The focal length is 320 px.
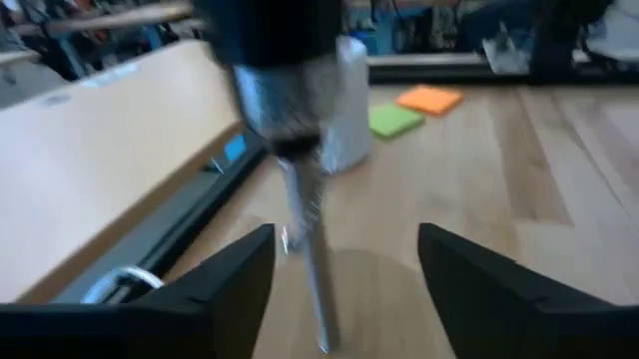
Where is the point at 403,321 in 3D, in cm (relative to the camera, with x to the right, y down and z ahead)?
(5.5, 9.4, 21.6)

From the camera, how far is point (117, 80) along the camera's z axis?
3.098ft

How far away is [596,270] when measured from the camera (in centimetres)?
22.9

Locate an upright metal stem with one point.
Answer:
(311, 261)

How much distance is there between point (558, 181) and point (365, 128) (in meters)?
0.20

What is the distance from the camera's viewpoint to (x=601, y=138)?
0.36 meters

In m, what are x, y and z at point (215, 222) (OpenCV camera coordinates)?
(-0.106, 0.041, 0.322)

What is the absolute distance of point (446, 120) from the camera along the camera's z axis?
443 millimetres

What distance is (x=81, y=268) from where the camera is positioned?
1.087ft

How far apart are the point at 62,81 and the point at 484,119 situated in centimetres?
410.0

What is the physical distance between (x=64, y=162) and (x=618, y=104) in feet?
2.69

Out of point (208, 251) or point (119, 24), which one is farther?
point (119, 24)

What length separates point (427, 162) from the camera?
366 mm

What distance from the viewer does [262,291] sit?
0.291 feet

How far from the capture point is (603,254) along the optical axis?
239 millimetres

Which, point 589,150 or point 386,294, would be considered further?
point 589,150

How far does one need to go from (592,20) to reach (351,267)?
493 millimetres

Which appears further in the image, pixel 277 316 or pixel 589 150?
pixel 589 150
